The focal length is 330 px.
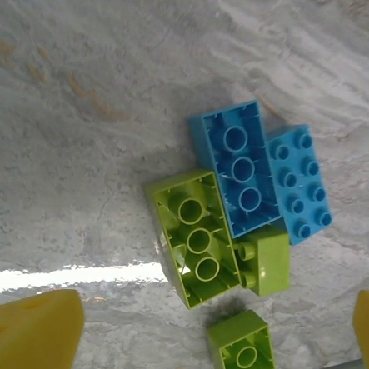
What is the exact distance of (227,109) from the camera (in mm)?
155

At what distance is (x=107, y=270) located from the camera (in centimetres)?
17.1

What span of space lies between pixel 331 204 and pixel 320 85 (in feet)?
0.26

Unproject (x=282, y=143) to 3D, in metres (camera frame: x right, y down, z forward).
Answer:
(0.052, -0.021, 0.168)

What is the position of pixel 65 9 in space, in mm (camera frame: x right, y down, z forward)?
(-53, -78, 148)

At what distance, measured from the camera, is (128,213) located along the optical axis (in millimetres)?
170

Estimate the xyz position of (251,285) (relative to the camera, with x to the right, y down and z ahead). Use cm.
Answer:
(3.5, 5.2, 16.7)

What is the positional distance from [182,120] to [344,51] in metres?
0.12

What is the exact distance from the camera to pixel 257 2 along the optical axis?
17.7 cm

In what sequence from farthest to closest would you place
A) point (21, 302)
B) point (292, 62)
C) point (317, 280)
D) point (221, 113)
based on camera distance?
1. point (317, 280)
2. point (292, 62)
3. point (221, 113)
4. point (21, 302)

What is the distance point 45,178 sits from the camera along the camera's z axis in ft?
0.51

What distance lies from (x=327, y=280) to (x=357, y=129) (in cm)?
10.7

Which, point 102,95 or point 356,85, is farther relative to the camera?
point 356,85

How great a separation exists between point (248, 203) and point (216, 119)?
4.7 cm

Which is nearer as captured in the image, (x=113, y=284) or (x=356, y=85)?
(x=113, y=284)

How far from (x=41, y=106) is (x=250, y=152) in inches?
4.01

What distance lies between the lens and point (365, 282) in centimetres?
23.5

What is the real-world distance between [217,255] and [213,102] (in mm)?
84

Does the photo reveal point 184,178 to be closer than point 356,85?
Yes

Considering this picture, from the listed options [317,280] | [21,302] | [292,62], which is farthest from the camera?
[317,280]

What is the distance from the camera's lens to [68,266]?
164mm

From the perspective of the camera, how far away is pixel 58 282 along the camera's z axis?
6.45 inches

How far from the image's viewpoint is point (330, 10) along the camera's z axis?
0.632 feet
